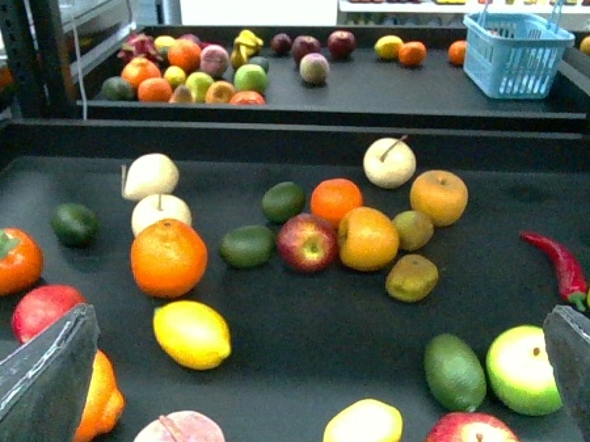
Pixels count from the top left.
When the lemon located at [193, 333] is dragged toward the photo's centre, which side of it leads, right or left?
right

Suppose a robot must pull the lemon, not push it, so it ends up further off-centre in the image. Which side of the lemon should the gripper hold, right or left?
left

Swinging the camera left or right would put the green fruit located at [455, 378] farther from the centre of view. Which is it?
left

